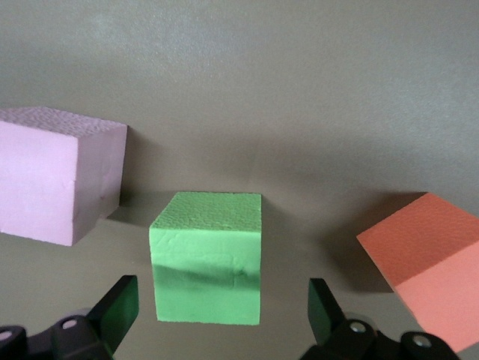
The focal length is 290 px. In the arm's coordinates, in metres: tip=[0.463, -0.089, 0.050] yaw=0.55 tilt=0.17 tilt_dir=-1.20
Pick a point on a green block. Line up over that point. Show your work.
Green block: at (205, 238)
Where the gripper would land: (223, 293)
Gap right in the picture: about -0.008 m
Gap up in the picture: about 0.034 m
Picture right, in the arm's axes = (cos(yaw), sin(yaw)) = (cos(0.55), sin(0.55)) = (0.853, 0.523)
Picture up, in the arm's axes = (-sin(yaw), cos(yaw)) = (-0.523, 0.853)
Move = gap right * picture right + gap up * picture up = -0.008 * (0.853, 0.523) + 0.034 * (-0.523, 0.853) = (-0.025, 0.025) m
Target = tip + move = (0.463, -0.089) + (-0.025, 0.025) = (0.438, -0.064) m
Length of the move = sqrt((-0.025)^2 + 0.025^2) = 0.035 m
Already lined up (within 0.02 m)? 0.035 >= 0.02, so no
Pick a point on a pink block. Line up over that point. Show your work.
Pink block: at (62, 157)
Where the gripper would land: (223, 293)
Gap right in the picture: about -0.078 m
Gap up in the picture: about 0.079 m
Picture right, in the arm's axes = (cos(yaw), sin(yaw)) = (cos(0.55), sin(0.55)) = (0.853, 0.523)
Picture up, in the arm's axes = (-sin(yaw), cos(yaw)) = (-0.523, 0.853)
Move = gap right * picture right + gap up * picture up = -0.078 * (0.853, 0.523) + 0.079 * (-0.523, 0.853) = (-0.108, 0.027) m
Target = tip + move = (0.463, -0.089) + (-0.108, 0.027) = (0.355, -0.062) m
Length of the move = sqrt((-0.108)^2 + 0.027^2) = 0.111 m
Already lined up (within 0.02 m)? 0.111 >= 0.02, so no
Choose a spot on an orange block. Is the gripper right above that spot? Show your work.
Orange block: at (423, 247)
Where the gripper would land: (223, 293)
Gap right in the picture: about 0.117 m
Gap up in the picture: about 0.019 m
Picture right, in the arm's axes = (cos(yaw), sin(yaw)) = (cos(0.55), sin(0.55)) = (0.853, 0.523)
Picture up, in the arm's axes = (-sin(yaw), cos(yaw)) = (-0.523, 0.853)
Move = gap right * picture right + gap up * picture up = 0.117 * (0.853, 0.523) + 0.019 * (-0.523, 0.853) = (0.090, 0.077) m
Target = tip + move = (0.463, -0.089) + (0.090, 0.077) = (0.553, -0.012) m
Length of the move = sqrt(0.090^2 + 0.077^2) = 0.118 m
Lined up (within 0.02 m)? 0.118 >= 0.02, so no
